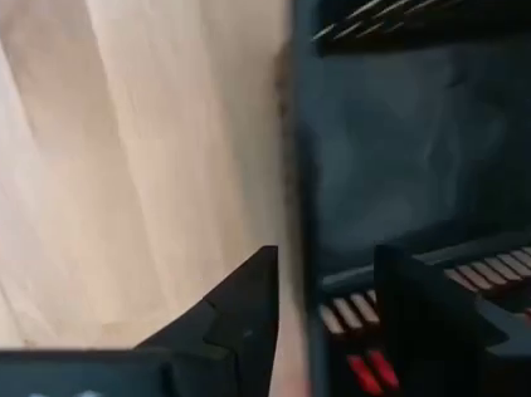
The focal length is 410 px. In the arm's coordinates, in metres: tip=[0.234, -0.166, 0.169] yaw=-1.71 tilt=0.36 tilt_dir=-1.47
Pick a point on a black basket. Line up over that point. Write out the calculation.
Black basket: at (488, 111)
Going straight down, the gripper lands at: (202, 160)
Gap right in the picture ≈ 0.222 m
Gap up in the picture ≈ 0.033 m
Picture right, in the arm's axes = (cos(yaw), sin(yaw)) = (cos(-1.71), sin(-1.71)) = (-0.139, -0.990)
Picture up, in the arm's axes = (-sin(yaw), cos(yaw)) = (0.990, -0.139)
Move = gap right × picture right + gap up × picture up = 0.222 × (-0.139, -0.990) + 0.033 × (0.990, -0.139) = (0.002, -0.224) m
New position = tip + move = (0.234, -0.166) + (0.002, -0.224) = (0.236, -0.390) m
Length of the move = √(0.002² + (-0.224)²) = 0.224 m
Lined up to begin with (within 0.02 m)? 0.224 ≥ 0.02, so no
